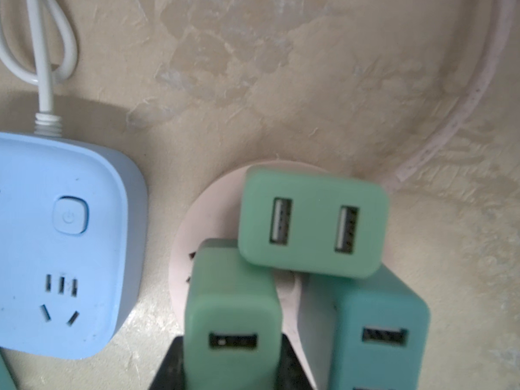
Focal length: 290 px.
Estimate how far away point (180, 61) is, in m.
0.150
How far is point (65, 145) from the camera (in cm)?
12.9
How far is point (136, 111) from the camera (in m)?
0.154
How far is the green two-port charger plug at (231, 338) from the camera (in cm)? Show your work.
Physical size ≈ 2.5 cm
Edge pixels: (183, 336), (281, 341)
Apparent size = sqrt((281 - 183)^2 + (341 - 336)^2) = 98 px
Distance from the camera = focal length * physical size / apparent size = 290 * 2.5 / 98 = 7.4 cm
